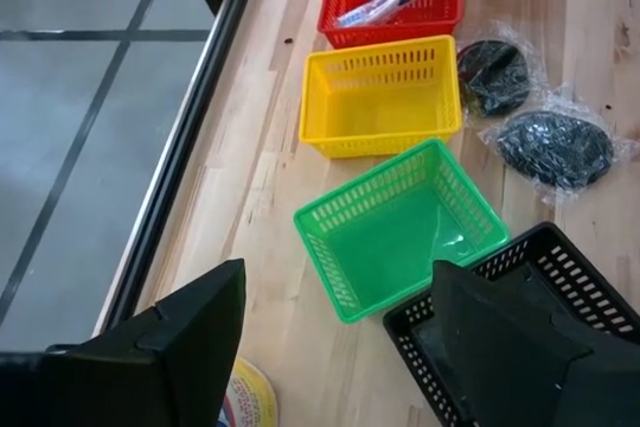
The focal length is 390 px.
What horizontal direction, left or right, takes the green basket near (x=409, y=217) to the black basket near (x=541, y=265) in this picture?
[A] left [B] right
[B]
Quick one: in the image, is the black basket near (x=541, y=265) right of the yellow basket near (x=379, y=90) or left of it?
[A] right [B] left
[A]
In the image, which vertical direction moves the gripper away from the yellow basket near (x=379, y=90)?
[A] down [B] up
[A]
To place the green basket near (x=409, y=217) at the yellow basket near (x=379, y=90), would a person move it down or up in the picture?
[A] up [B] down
[A]
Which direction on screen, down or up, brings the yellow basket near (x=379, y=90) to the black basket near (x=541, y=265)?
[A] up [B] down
[B]
